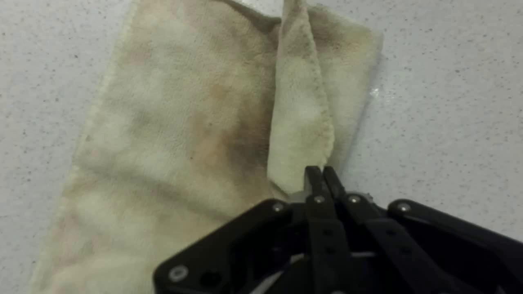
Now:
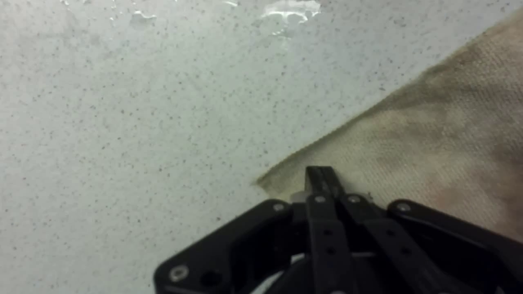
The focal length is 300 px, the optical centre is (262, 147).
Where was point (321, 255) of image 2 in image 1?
on the gripper
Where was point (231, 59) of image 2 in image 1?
out of view
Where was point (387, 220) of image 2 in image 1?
on the gripper
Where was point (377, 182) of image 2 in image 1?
[208, 71]
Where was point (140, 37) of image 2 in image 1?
out of view
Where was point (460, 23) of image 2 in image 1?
out of view
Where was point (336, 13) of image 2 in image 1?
out of view
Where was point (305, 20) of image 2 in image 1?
out of view
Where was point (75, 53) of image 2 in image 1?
out of view
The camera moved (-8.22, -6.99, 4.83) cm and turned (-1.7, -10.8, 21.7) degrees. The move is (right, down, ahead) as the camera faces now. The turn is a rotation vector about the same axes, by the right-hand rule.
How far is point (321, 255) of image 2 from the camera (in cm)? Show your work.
Match in image 1: it moves with the camera, so can't triangulate
Depth ≈ 8.7 cm
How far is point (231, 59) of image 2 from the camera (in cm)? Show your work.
Match in image 1: out of view, so can't triangulate
Depth ≈ 18.2 cm
